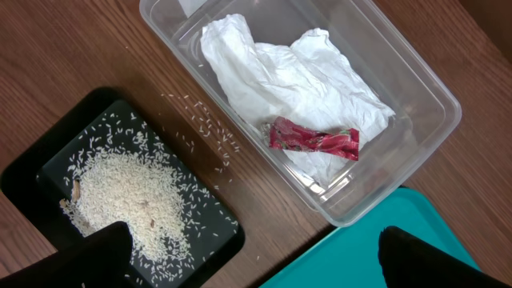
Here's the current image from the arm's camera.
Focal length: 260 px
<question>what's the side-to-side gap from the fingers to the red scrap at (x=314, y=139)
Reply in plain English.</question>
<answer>Lining my fingers up with the red scrap at (x=314, y=139) takes a sideways move of 7.6 cm to the right.</answer>
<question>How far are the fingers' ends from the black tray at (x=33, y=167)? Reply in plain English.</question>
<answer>Distance from the claw tips to the black tray at (x=33, y=167) is estimated at 39.3 cm.</answer>
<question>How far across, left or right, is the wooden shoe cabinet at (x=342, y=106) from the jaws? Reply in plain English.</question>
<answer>I'd need a view that shows the wooden shoe cabinet, and this one doesn't.</answer>
